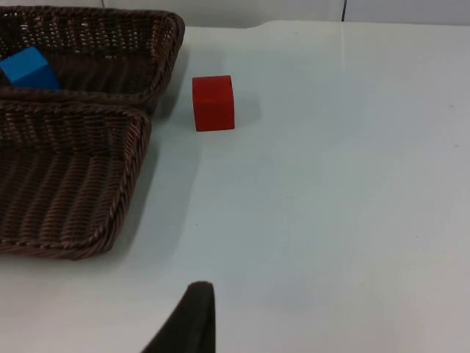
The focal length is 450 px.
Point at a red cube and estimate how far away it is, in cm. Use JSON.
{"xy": [213, 93], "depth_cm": 54.4}
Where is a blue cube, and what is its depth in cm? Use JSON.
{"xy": [26, 69], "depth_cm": 55.6}
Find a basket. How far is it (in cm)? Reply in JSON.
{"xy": [70, 157], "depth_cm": 53.3}
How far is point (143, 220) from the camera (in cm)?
48.5
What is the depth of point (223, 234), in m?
0.470
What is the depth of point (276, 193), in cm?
50.4
